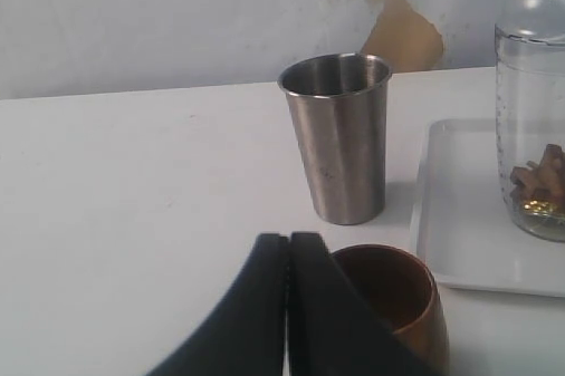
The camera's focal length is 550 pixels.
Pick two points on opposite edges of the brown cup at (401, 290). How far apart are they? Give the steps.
Physical size ≈ 6.3 cm
Edge pixels: (366, 244), (448, 351)
Size in pixels = √((448 - 366)² + (351 - 244)²) = 135 px
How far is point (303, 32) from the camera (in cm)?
76.7
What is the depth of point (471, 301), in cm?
34.6
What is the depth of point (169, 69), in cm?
81.6
